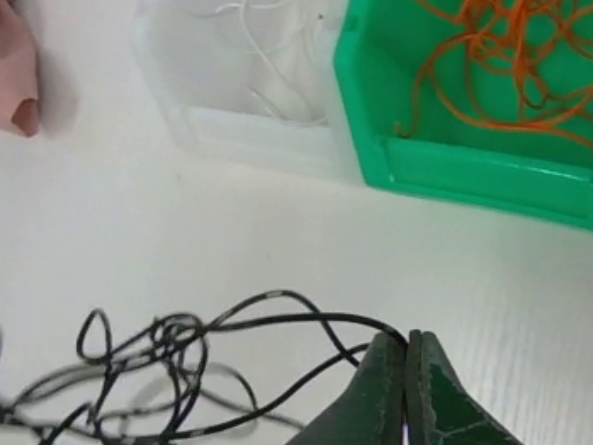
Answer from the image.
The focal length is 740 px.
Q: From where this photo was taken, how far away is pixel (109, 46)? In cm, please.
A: 50.6 centimetres
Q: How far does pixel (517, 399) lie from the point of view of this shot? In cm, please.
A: 30.7 centimetres
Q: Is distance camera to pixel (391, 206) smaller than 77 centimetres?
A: Yes
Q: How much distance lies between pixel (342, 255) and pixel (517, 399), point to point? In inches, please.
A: 4.5 inches
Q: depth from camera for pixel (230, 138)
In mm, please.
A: 383 millimetres
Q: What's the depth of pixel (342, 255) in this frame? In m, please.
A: 0.372 metres
